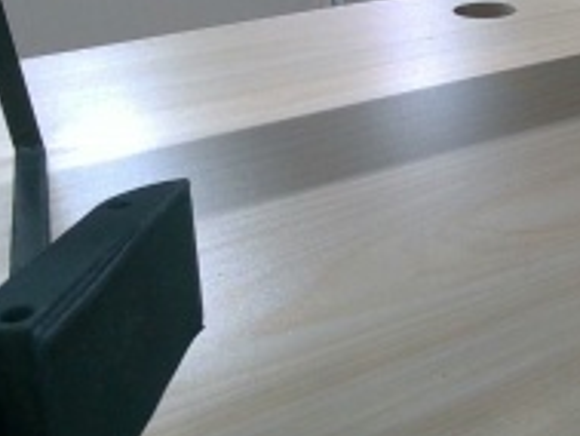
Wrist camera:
Can you tell how far the spot at pixel (x=348, y=56) is from the camera, in millimeters?
Answer: Around 467 millimeters.
Can you tell how far the spot at pixel (x=259, y=179) is from the camera, in millimeters?
Answer: Around 325 millimeters.
Can you tell how far the spot at pixel (x=477, y=320) is from the camera, in millimeters?
Answer: Around 221 millimeters.
Can you tell how far the spot at pixel (x=210, y=409) is from the camera, in millimeters?
Answer: Around 206 millimeters.
